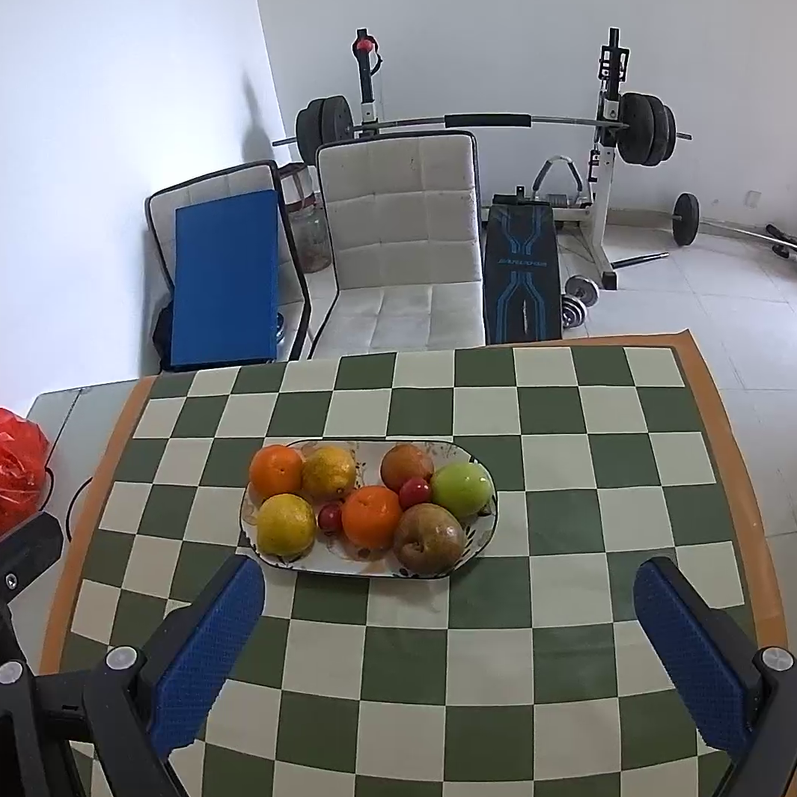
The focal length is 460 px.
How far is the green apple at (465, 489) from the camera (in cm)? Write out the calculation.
True span ≈ 5.8 cm
Edge pixels: (436, 470), (487, 504)
Apparent span = √((487 - 436)² + (504 - 470)²) = 61 px
Depth = focal length × true span / apparent span = 460 × 5.8 / 61 = 43.7 cm
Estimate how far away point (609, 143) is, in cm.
154.4
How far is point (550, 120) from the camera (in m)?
1.47
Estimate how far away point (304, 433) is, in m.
0.55
